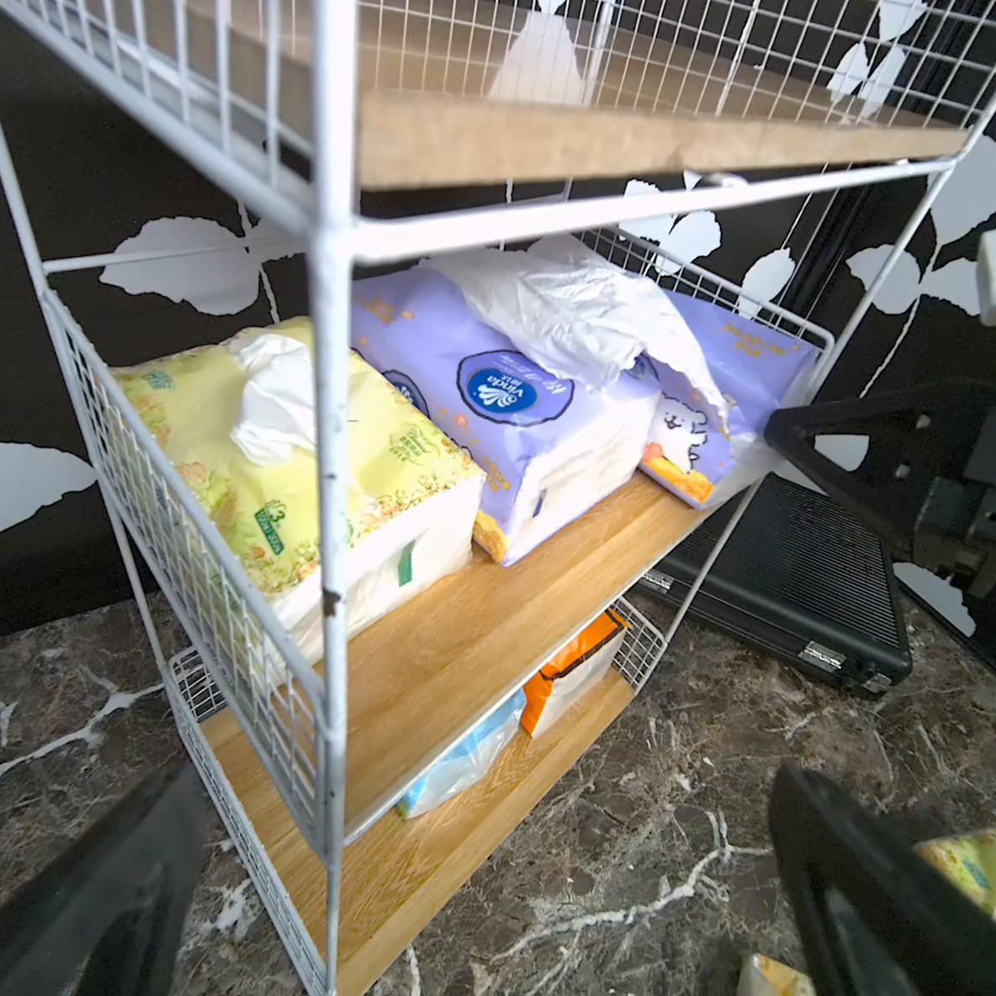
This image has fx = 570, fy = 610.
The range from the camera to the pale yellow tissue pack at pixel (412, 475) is 196 mm.
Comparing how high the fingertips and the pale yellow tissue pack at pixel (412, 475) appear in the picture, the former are lower.
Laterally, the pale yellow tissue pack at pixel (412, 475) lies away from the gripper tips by 29 mm left.
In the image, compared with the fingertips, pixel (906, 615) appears higher.
